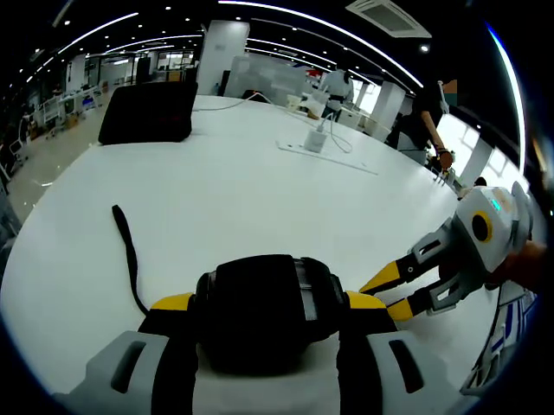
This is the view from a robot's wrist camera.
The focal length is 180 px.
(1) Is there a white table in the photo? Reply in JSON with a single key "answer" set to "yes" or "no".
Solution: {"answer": "yes"}
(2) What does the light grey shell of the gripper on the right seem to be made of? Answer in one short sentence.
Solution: It seems to be made of plastic.
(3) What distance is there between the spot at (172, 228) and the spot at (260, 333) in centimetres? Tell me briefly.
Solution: I'd say 16.4 cm.
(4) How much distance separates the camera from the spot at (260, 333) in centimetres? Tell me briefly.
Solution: 6.4 cm or so.
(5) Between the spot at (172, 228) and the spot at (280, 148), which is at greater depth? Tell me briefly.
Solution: The spot at (280, 148), it's more distant.
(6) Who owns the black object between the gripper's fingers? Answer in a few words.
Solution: Can't tell from the photo.
